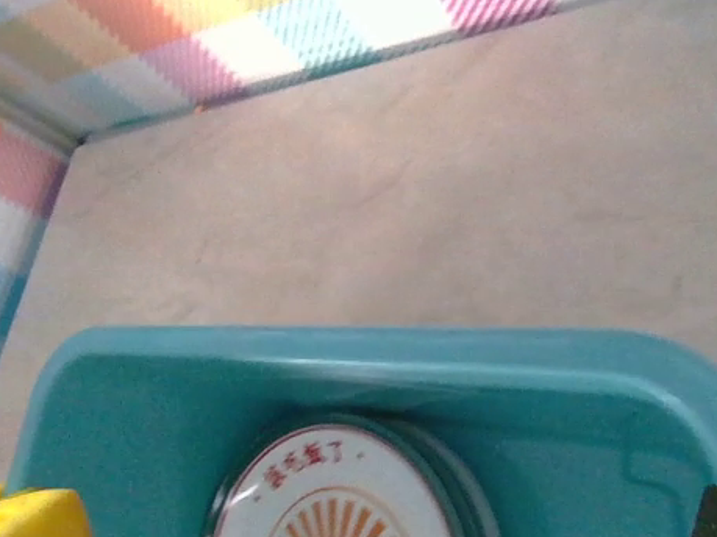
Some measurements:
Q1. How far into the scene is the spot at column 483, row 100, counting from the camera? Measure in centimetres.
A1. 49.3 centimetres

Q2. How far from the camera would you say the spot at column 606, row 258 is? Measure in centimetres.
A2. 38.7 centimetres

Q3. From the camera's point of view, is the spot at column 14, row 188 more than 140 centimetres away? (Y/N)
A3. N

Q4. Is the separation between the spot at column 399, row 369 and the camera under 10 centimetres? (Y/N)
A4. N

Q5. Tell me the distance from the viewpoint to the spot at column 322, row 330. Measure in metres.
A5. 0.244 metres

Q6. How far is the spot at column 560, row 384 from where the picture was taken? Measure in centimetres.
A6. 19.1 centimetres

